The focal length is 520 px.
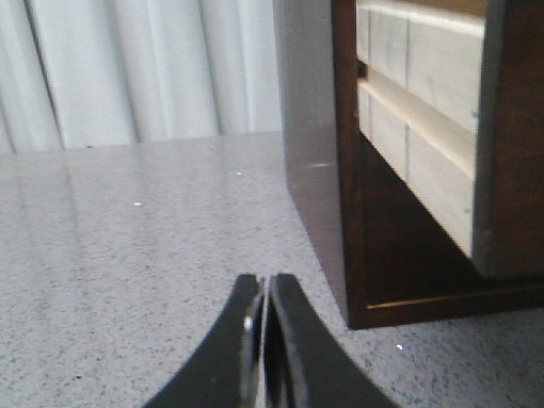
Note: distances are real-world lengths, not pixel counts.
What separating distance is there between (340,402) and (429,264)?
0.242 metres

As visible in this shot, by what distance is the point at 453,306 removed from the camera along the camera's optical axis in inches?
12.19

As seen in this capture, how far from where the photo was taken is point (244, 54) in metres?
0.736

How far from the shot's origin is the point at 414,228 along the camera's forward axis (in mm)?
291

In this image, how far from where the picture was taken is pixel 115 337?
12.66 inches

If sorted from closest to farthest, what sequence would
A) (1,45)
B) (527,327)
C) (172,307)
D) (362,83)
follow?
(362,83)
(527,327)
(172,307)
(1,45)

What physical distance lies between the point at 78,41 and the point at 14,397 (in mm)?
554

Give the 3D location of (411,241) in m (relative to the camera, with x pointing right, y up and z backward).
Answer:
(0.077, -0.020, -0.293)

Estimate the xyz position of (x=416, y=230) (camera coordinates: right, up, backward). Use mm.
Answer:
(79, -14, -291)

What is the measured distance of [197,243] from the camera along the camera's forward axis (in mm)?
435

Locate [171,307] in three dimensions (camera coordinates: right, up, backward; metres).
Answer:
(-0.065, -0.067, -0.347)

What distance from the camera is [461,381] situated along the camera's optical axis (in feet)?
0.871

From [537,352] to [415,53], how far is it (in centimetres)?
18.6

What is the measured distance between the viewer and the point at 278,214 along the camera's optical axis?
1.571ft

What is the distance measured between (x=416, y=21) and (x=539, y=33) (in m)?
0.062

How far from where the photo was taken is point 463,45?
13.6 cm

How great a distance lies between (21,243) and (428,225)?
1.143 feet

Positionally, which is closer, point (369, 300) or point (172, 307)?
point (369, 300)

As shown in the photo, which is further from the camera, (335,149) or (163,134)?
(163,134)

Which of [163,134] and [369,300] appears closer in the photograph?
[369,300]

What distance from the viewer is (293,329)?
90mm

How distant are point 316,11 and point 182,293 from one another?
0.204 m

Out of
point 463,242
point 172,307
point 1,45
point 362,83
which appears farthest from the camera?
point 1,45
